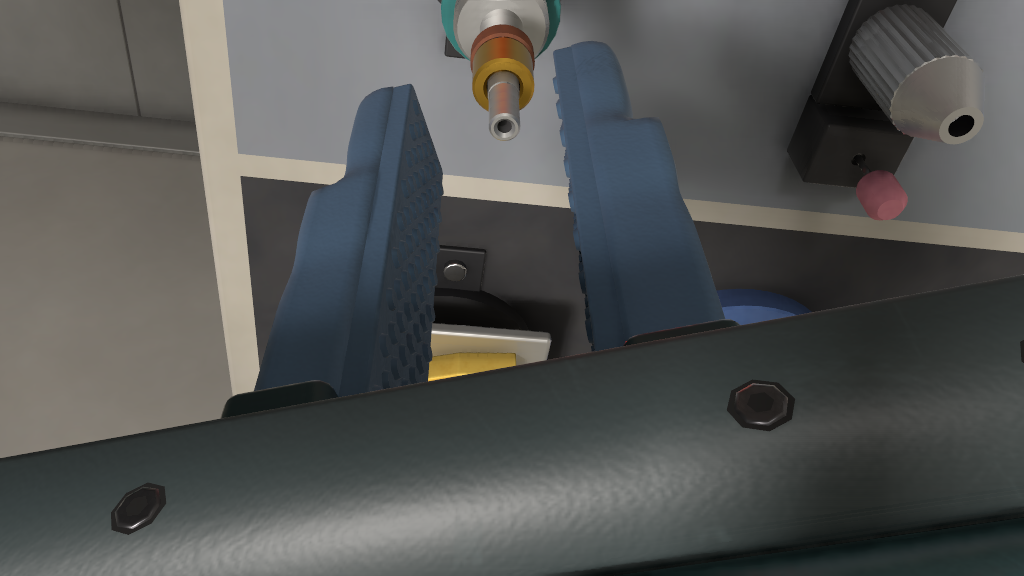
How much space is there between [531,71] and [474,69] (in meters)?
0.011

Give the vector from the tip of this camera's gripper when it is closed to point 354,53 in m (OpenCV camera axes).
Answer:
(-0.051, -0.048, 0.128)

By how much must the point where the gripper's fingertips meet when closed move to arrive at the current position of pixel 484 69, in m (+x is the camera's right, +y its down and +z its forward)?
(-0.002, -0.009, 0.004)

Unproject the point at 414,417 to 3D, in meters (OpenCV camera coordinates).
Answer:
(-0.008, 0.011, 0.067)

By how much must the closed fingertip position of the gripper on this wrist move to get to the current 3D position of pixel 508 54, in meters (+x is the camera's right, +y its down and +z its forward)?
(0.002, -0.012, 0.004)

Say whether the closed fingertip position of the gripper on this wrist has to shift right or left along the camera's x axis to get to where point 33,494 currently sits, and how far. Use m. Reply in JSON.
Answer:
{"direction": "left", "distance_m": 0.039}

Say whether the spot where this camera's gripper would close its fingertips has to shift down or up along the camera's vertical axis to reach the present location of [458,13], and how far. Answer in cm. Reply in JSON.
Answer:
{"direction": "up", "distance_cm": 2.7}

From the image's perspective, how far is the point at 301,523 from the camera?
2.43 inches

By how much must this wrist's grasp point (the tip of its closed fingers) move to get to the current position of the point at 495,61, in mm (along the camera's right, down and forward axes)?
(0, -11, 3)

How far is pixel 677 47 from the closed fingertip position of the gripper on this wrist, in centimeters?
15.1

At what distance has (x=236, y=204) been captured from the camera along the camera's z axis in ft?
1.042

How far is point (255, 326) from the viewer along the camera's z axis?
1.184 ft

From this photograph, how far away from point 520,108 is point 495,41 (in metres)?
0.014

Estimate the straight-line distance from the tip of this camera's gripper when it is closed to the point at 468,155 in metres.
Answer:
0.157

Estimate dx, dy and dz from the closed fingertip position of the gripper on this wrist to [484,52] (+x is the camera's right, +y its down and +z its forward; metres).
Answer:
(-0.002, -0.013, 0.007)

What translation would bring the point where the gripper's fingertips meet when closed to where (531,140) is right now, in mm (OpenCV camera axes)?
(10, -23, 152)

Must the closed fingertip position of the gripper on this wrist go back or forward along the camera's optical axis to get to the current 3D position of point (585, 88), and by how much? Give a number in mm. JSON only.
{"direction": "back", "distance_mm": 22}

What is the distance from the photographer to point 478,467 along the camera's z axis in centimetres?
6.2

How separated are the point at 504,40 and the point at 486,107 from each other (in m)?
0.013

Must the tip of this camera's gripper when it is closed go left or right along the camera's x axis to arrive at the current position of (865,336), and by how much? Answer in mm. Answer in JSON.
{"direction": "right", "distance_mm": 30}
